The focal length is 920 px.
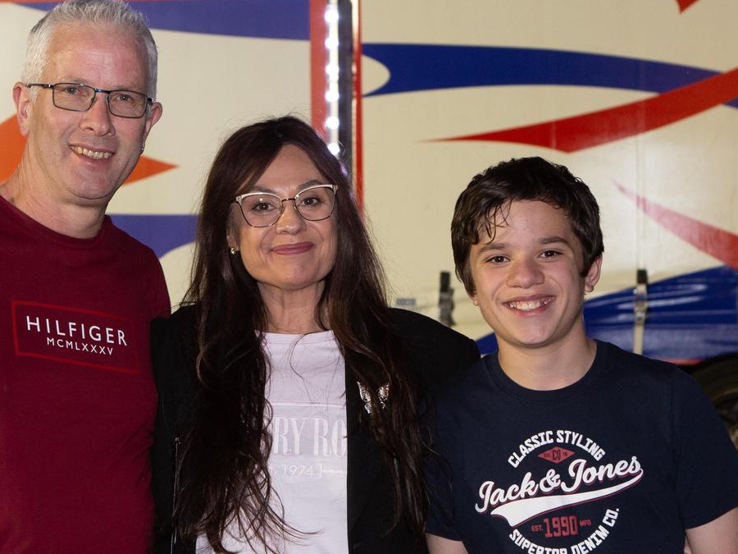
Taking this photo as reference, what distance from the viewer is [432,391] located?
234 centimetres

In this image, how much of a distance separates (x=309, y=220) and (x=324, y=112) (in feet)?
10.5

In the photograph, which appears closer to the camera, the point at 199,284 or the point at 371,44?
the point at 199,284

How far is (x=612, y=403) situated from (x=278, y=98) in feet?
12.6

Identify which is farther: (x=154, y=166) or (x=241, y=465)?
(x=154, y=166)

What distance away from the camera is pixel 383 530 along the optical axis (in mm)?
2208

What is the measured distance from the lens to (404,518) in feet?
7.33

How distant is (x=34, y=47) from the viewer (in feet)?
7.56

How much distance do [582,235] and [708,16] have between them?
150 inches

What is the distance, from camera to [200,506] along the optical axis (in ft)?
7.20

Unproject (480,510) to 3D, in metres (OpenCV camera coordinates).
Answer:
(0.25, 0.53, 2.09)

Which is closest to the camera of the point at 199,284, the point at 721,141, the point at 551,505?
the point at 551,505

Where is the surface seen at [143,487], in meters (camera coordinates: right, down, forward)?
(-0.56, 0.52, 2.28)

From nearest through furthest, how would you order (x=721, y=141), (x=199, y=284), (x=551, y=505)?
1. (x=551, y=505)
2. (x=199, y=284)
3. (x=721, y=141)

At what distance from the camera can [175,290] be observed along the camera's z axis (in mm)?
5652

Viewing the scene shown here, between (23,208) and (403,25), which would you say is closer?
(23,208)

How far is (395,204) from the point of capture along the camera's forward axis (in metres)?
5.51

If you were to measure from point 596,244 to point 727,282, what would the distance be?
360 centimetres

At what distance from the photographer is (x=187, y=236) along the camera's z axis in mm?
5628

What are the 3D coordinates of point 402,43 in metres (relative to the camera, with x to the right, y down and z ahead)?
(0.20, -1.40, 5.50)

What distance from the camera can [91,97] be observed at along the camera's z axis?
2.27 metres

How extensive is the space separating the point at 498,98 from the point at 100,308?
12.2 ft

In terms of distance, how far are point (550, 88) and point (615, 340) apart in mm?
1554
